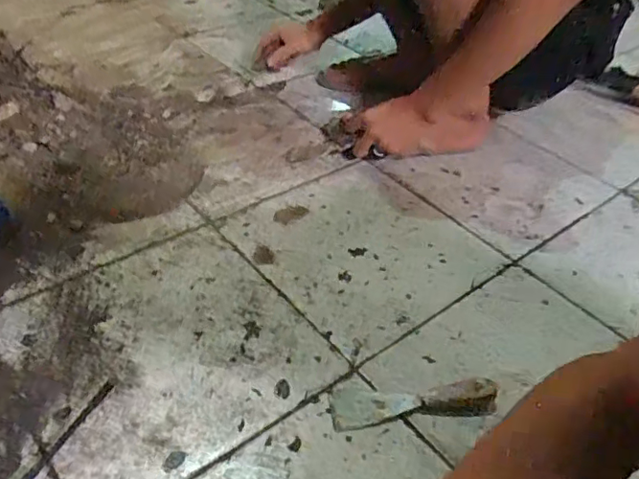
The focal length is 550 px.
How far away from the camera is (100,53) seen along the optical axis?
3.752 feet

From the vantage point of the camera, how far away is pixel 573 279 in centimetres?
74.9

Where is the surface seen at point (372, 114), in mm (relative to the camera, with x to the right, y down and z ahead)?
(79, -189, 843)

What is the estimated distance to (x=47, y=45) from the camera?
112.0 centimetres

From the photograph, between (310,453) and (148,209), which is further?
(148,209)

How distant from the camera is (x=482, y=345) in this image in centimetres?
65.3

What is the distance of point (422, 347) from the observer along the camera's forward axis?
25.16 inches

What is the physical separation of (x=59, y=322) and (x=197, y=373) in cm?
17.4

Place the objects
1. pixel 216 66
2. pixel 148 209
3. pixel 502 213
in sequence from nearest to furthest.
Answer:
1. pixel 148 209
2. pixel 502 213
3. pixel 216 66

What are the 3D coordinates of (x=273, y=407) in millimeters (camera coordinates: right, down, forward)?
(-47, 171, 561)

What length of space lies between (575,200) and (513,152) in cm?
13.5

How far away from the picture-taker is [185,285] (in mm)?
663

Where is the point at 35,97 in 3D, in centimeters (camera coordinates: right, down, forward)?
(-44.6, -22.4, 85.6)

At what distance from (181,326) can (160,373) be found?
0.064 m

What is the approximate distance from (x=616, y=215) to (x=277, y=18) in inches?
35.53

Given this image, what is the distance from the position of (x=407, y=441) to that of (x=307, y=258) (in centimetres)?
26.9

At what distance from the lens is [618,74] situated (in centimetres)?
122.0

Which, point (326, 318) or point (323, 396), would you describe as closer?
point (323, 396)

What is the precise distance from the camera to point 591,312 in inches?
28.05

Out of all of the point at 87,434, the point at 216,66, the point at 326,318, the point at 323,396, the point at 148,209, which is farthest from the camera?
the point at 216,66

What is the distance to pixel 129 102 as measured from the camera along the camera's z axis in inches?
37.75

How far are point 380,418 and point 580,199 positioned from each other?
545mm

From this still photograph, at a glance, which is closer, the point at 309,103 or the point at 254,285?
the point at 254,285
